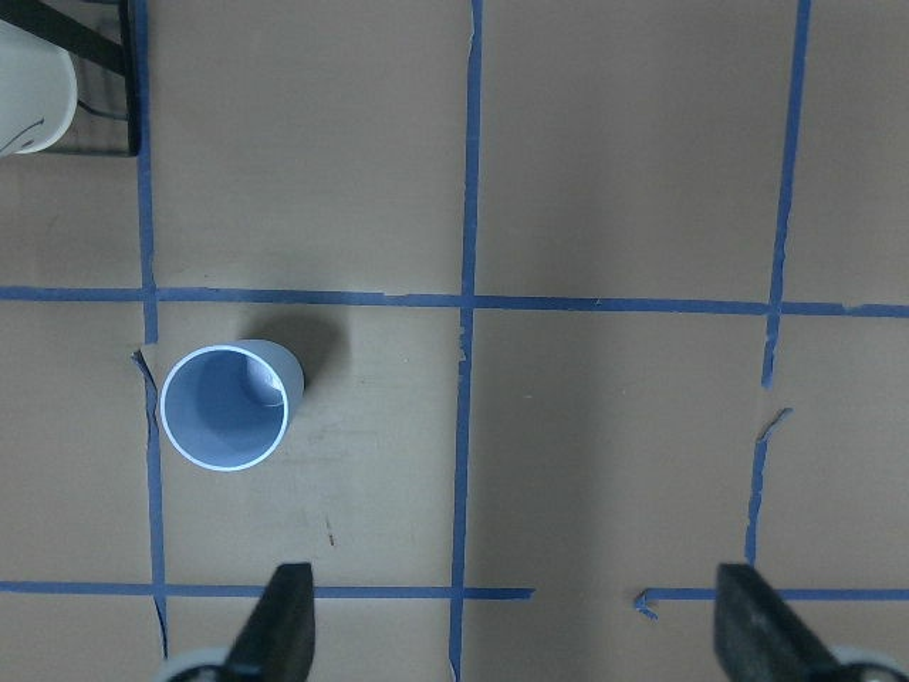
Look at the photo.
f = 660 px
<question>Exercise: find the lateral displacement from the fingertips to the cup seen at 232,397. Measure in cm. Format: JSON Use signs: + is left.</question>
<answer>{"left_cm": 18.3}</answer>
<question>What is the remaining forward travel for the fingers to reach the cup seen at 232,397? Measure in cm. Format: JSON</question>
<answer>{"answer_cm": 33.6}</answer>
